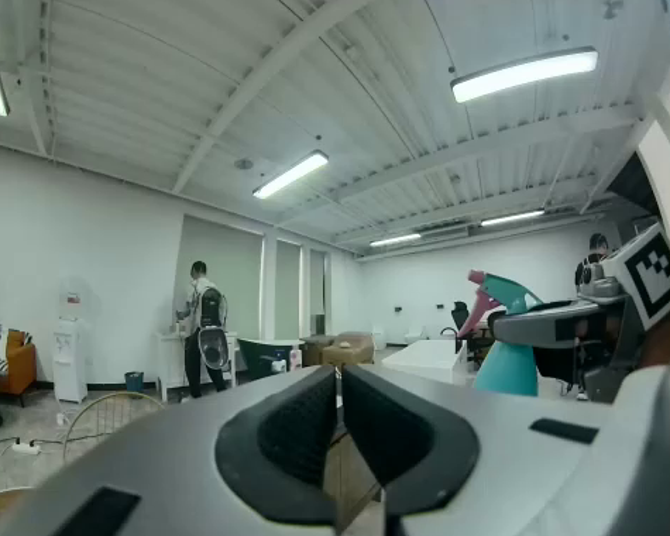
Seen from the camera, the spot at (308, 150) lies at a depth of 7.0 ft.
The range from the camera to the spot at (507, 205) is 9.5 ft.
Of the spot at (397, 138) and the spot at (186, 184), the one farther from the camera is the spot at (186, 184).
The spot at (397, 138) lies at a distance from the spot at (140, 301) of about 11.9 ft.
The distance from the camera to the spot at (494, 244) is 13.4 ft.
